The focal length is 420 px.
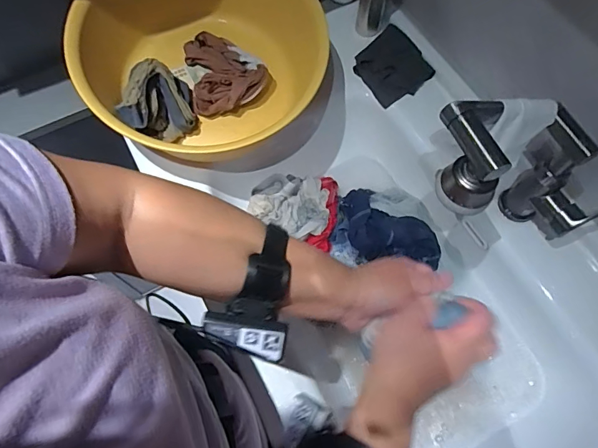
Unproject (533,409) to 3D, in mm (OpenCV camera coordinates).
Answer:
(310, 245, 558)

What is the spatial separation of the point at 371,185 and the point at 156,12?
0.439 metres

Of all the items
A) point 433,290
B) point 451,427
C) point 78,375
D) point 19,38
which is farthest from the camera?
point 19,38

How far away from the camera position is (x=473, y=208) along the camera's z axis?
15.76 inches

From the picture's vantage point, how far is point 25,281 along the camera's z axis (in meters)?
0.228

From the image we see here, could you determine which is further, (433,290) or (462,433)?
(462,433)

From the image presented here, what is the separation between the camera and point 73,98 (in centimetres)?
66.2

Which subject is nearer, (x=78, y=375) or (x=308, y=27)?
(x=78, y=375)

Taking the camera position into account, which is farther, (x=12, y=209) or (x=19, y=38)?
(x=19, y=38)

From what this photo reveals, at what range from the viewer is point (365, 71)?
673 millimetres

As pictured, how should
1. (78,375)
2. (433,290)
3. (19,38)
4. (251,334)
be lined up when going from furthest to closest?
(19,38) > (433,290) > (251,334) > (78,375)

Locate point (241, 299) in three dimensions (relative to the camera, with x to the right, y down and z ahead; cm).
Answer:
(-4.8, 6.2, 34.8)

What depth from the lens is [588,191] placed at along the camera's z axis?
1.840ft

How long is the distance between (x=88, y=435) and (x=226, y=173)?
47.6 cm

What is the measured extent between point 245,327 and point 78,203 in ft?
0.505

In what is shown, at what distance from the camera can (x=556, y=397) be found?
1.807 ft

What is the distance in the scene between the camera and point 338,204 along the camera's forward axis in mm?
667

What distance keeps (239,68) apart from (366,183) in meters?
0.280

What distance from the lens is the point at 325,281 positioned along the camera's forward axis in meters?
0.356

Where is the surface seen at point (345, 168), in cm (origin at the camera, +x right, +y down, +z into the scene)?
(8.1, -9.6, 73.0)

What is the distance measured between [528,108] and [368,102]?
1.000ft

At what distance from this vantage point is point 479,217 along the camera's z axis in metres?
0.601

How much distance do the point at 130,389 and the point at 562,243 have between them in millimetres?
571
